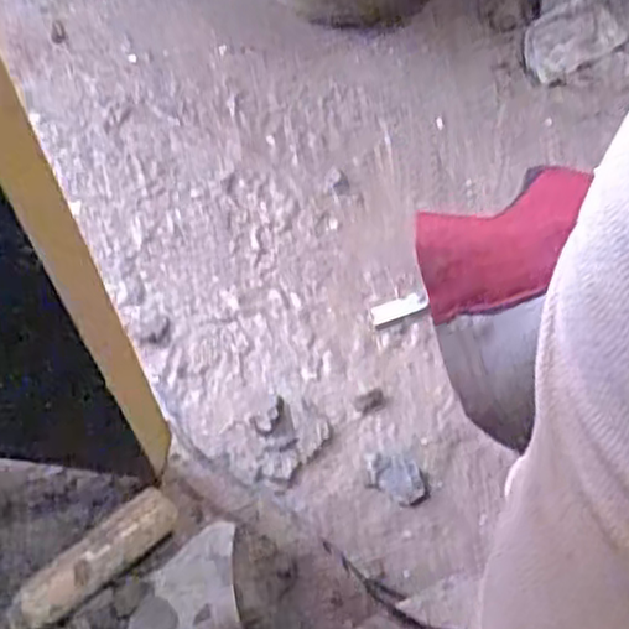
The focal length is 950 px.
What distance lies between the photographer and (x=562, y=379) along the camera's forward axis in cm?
26.9

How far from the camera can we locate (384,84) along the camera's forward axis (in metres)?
0.891

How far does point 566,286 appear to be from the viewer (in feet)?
0.876

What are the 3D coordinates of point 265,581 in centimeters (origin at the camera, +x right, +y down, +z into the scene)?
(-3.4, 18.6, 68.0)

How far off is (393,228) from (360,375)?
143 mm

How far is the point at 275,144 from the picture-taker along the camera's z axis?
87.4 centimetres

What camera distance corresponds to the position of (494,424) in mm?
362

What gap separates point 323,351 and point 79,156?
0.306 metres

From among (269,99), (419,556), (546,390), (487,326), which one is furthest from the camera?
(269,99)

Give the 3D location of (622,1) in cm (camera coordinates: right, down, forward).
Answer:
(30.2, -30.6, 90.4)

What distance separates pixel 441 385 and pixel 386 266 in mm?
115

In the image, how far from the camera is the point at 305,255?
822 millimetres

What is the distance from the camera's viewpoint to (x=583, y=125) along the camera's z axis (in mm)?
887

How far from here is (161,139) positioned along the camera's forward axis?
0.894 metres

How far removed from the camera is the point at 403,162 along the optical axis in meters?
0.859

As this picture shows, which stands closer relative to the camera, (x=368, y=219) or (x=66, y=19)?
(x=368, y=219)

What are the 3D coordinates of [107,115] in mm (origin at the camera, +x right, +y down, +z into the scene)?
(-198, -189, 901)

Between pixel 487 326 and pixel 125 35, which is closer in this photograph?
pixel 487 326

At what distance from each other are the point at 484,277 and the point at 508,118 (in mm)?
583

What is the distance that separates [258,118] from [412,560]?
0.417m

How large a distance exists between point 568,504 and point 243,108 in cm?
67.3

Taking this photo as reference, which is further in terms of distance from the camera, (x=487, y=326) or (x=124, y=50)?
(x=124, y=50)

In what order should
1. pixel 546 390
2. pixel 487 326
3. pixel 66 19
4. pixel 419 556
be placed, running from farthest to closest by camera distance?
pixel 66 19
pixel 419 556
pixel 487 326
pixel 546 390
